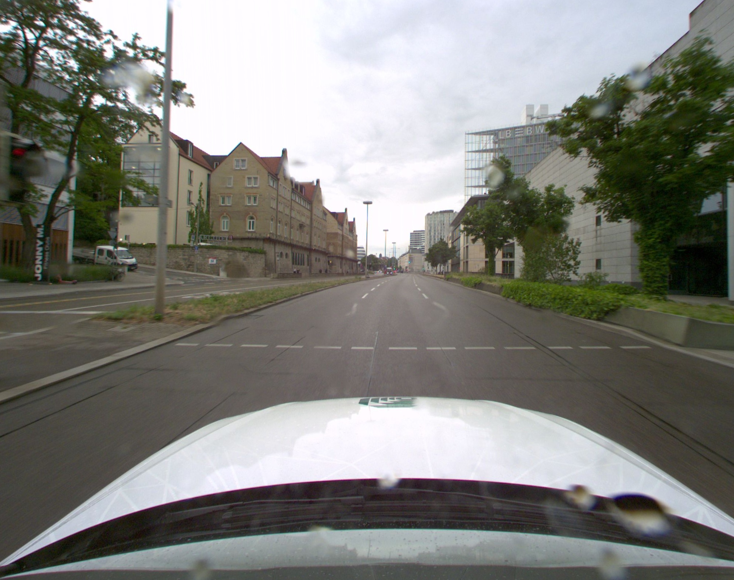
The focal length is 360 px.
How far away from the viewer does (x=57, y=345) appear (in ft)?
22.1

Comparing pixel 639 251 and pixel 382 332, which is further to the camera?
pixel 639 251

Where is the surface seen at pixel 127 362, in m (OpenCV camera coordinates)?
(-3.77, 1.11, 5.91)

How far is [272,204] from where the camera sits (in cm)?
5721

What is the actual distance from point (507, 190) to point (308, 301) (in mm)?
15326

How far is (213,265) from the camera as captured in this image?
4444 centimetres

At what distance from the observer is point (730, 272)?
14.5 meters

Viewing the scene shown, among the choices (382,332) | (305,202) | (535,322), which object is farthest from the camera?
(305,202)

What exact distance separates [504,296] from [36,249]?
1071 inches

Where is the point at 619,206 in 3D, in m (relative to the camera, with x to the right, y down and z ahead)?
(9.00, -2.93, 12.10)

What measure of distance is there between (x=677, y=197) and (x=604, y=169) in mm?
2318

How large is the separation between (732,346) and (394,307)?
29.3ft

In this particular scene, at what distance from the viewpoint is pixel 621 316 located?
7.97 m

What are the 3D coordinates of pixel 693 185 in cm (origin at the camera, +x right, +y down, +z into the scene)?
(942, -297, 965)

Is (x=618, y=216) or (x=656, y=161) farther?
(x=618, y=216)

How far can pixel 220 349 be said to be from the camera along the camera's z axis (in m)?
6.78

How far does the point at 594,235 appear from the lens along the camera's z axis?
2489 cm

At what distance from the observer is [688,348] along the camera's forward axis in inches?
237

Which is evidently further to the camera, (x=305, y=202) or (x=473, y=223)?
(x=305, y=202)

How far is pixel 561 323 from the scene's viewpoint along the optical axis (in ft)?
29.5

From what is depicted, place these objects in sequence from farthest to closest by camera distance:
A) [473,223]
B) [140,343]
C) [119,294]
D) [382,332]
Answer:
[473,223] > [119,294] > [382,332] > [140,343]

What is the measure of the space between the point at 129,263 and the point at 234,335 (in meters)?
34.4

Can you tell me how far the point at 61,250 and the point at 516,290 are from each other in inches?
1441
